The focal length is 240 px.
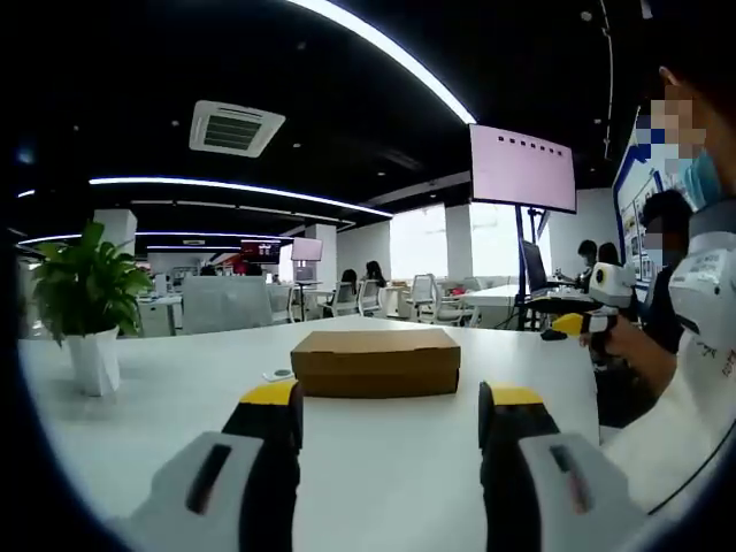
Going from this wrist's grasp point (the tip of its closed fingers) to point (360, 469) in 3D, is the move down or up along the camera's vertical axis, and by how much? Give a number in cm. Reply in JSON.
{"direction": "down", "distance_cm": 16.6}

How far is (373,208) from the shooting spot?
213.56 inches

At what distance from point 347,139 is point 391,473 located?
342.0 centimetres

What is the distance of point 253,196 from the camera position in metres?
4.17

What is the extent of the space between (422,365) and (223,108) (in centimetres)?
242.2

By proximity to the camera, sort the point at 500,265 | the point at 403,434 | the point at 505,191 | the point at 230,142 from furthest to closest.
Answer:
the point at 500,265, the point at 230,142, the point at 505,191, the point at 403,434

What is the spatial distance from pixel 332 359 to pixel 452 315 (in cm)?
247.2

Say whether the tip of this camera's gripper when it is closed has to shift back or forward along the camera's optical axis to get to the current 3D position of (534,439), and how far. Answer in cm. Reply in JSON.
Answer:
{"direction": "back", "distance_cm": 7.2}

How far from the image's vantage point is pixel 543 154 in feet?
2.81

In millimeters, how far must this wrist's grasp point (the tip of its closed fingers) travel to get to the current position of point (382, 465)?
190

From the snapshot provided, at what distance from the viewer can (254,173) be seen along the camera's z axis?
3229 millimetres

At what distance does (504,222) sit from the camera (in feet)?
14.94

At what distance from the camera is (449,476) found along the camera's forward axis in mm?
190

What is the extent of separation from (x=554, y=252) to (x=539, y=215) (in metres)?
2.91

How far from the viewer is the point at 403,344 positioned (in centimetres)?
42.1

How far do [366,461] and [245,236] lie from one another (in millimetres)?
6444

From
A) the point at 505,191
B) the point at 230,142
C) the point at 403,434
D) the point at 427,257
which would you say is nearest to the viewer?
the point at 403,434

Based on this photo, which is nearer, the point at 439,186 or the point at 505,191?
the point at 505,191

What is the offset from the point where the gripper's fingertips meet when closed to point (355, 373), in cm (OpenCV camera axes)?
(-4.9, 11.0, 26.6)

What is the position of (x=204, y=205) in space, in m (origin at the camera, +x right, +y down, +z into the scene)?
(-3.713, -1.498, 3.742)

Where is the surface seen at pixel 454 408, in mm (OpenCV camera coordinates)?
(111, 211, 343)

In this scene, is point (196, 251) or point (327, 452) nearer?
point (327, 452)

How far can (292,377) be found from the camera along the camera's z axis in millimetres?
478

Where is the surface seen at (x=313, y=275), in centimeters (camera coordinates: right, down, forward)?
(-120.2, -5.6, 387.9)

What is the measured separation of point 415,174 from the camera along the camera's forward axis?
423.3cm

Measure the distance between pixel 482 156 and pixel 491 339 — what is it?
0.72 m

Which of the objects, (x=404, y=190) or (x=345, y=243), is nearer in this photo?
(x=404, y=190)
